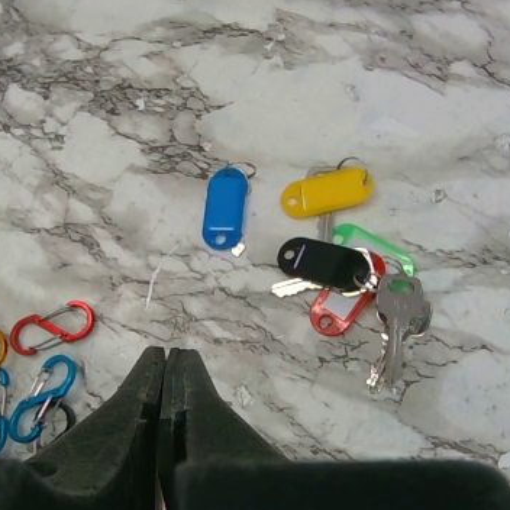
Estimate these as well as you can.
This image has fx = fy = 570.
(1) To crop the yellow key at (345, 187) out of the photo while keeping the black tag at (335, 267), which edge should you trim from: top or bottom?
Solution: top
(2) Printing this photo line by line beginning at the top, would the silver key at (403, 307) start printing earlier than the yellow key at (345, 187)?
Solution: no
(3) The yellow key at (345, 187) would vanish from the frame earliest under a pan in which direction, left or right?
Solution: left
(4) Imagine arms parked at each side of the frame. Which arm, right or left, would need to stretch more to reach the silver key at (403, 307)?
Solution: left
